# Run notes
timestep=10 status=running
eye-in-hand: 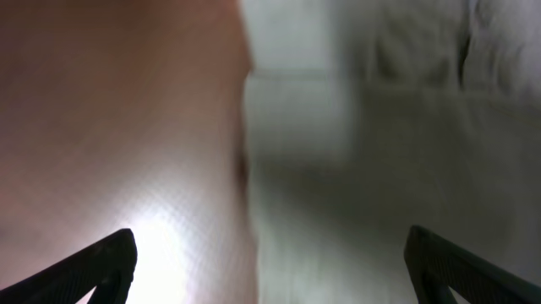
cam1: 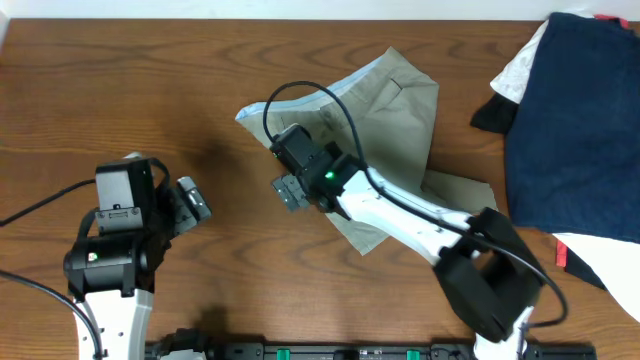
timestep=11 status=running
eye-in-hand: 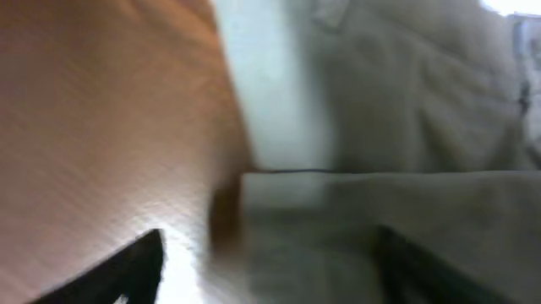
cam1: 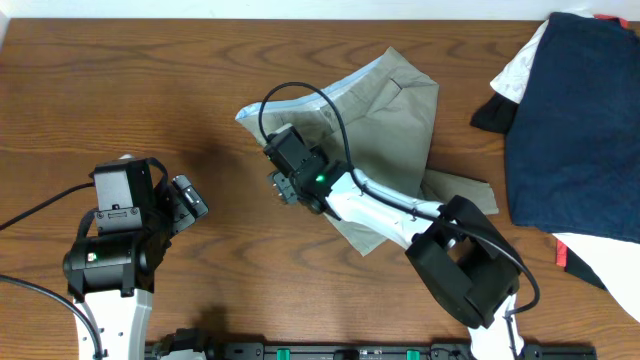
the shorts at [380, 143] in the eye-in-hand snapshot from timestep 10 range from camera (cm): 17.8
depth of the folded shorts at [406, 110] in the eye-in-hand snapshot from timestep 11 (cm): 14.1
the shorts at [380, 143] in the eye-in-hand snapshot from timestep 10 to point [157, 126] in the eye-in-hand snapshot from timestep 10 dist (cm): 14.4
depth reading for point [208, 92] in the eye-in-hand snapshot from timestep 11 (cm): 14.0
